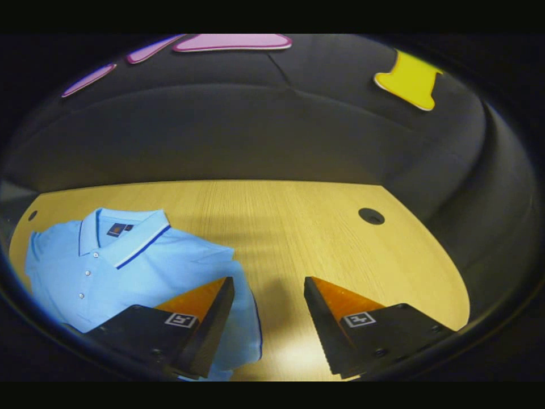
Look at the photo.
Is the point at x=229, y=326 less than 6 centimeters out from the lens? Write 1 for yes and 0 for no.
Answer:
0
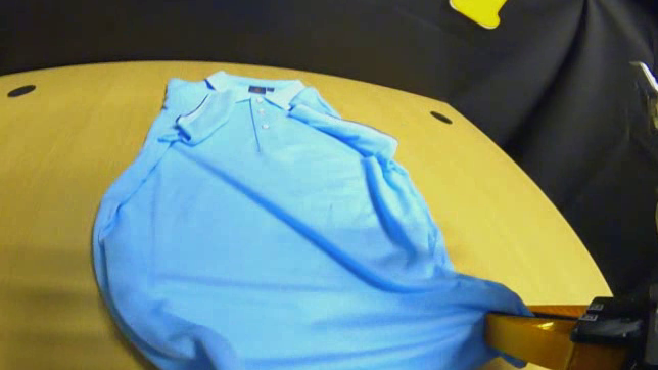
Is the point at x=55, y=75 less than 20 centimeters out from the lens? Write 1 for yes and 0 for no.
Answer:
0
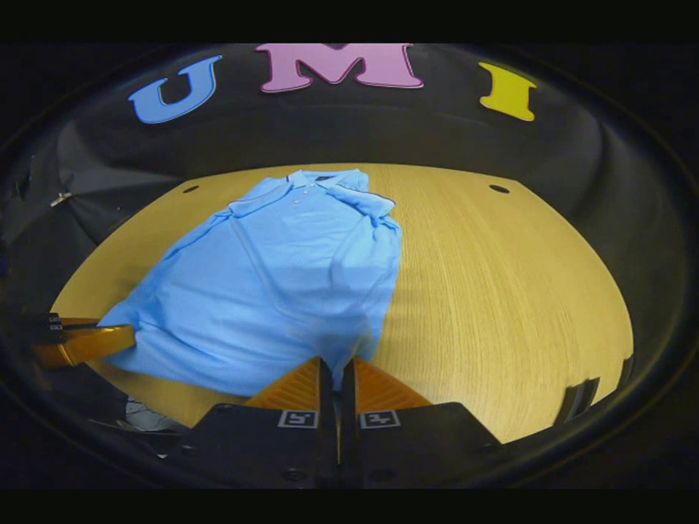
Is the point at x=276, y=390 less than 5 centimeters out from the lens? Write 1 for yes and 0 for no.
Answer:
0
